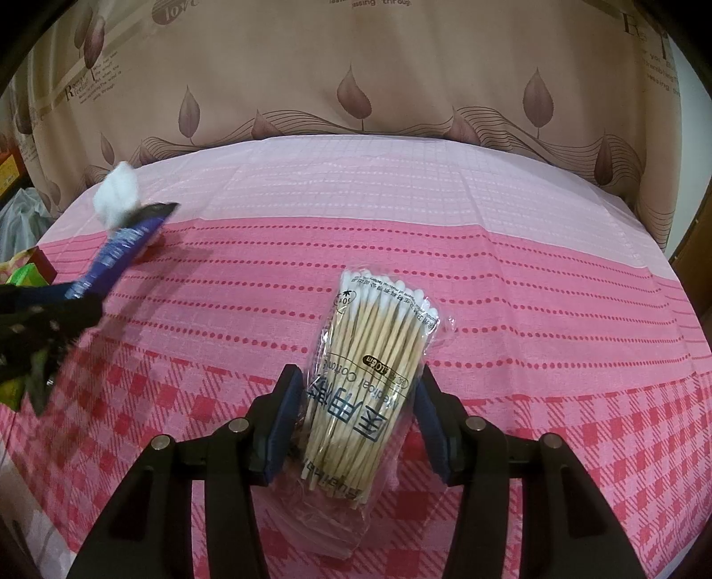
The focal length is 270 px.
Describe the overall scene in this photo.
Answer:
A black two-fingered gripper is positioned around a clear plastic packet on a patterned surface. Another dark gripper is partly visible at the left, near some colourful items and something white and fluffy. A brownish curtain-like sheet with a leaf design hangs behind.
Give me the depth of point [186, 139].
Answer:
0.329m
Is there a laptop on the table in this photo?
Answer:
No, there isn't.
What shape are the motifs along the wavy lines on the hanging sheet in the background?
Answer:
Pointed leaf or teardrop shapes
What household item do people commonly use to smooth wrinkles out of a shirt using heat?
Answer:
A clothes iron
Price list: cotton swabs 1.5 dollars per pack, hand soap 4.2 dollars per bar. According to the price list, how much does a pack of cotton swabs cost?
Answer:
1.5 dollars
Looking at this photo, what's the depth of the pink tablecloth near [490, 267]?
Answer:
0.166m
